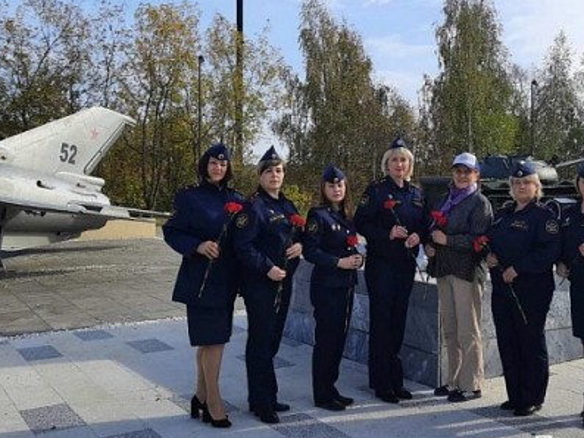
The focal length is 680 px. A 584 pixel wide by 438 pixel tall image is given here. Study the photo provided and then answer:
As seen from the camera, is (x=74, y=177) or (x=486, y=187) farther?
(x=486, y=187)

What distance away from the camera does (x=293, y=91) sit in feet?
99.8

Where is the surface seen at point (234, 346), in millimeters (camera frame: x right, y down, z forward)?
(-540, 1220, 6663)

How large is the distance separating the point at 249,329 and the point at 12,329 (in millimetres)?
4535

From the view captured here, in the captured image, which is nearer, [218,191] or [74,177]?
[218,191]

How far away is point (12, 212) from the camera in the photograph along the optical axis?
1281 centimetres

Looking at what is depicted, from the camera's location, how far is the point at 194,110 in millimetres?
24597

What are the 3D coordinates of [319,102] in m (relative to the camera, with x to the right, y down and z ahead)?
(1.27, -5.32, 30.56)

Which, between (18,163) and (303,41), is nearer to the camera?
(18,163)

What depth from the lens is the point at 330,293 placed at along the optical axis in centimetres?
465

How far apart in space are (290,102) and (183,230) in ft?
81.1

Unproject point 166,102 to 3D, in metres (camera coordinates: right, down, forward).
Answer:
(-4.39, -4.16, 24.39)

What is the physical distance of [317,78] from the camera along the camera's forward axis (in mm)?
30542

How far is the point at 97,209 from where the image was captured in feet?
45.2

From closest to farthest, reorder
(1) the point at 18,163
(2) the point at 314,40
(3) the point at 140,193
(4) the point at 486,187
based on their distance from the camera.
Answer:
(1) the point at 18,163 → (4) the point at 486,187 → (3) the point at 140,193 → (2) the point at 314,40

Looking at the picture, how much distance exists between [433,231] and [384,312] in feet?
2.22

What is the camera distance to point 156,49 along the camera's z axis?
23784 mm

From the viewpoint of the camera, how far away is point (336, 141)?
98.4 feet

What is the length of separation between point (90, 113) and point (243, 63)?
9.91m

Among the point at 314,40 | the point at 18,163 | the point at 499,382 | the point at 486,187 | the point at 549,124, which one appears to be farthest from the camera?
the point at 549,124

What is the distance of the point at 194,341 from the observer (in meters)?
4.24

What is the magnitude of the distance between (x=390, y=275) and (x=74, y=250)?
13608 millimetres

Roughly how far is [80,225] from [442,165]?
2213 centimetres
